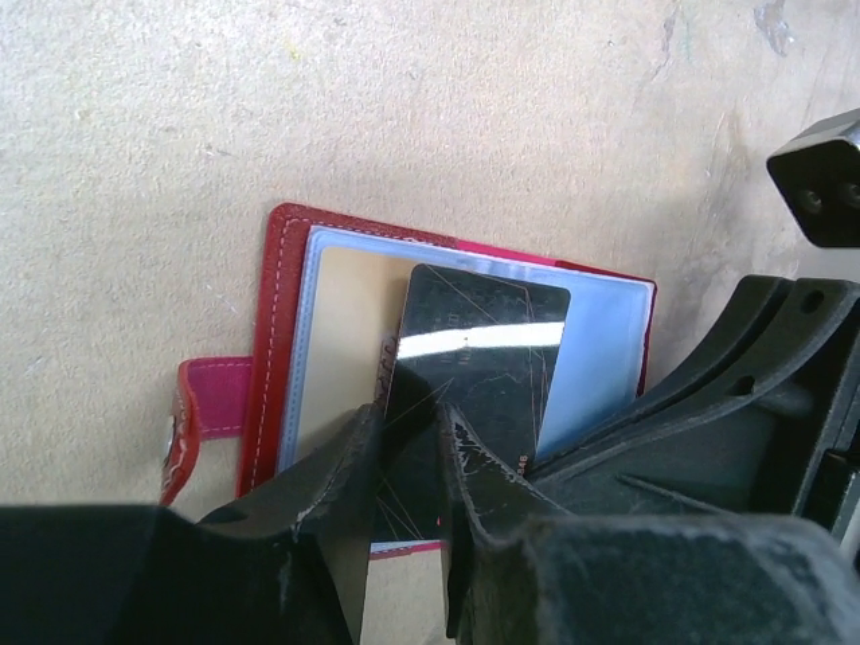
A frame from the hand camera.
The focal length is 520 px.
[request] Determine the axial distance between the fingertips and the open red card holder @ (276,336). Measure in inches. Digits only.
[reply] 0.4
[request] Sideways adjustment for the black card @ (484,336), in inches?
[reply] right by 0.9
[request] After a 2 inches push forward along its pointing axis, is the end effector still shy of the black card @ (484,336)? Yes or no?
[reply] no
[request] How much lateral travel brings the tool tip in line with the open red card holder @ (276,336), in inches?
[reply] left by 1.4
